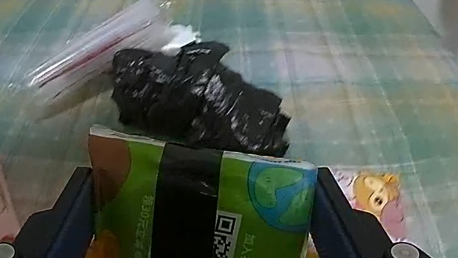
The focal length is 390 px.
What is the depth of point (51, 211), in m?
0.091
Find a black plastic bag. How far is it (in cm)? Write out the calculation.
Position in the image: (189, 98)
Edges: (113, 82), (280, 103)
Apparent size = √((280 − 113)² + (103 − 82)²) = 168 px
Actual size ≈ 8.8 cm
Distance = focal length × actual size / apparent size = 390 × 8.8 / 168 = 20.4 cm
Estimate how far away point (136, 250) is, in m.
0.106
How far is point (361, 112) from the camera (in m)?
0.225
